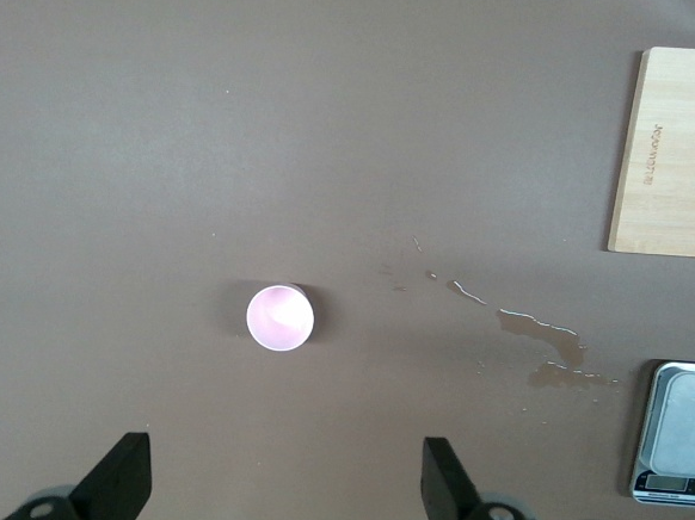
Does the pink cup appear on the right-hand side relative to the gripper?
no
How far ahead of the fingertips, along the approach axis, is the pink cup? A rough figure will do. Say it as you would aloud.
forty-three centimetres
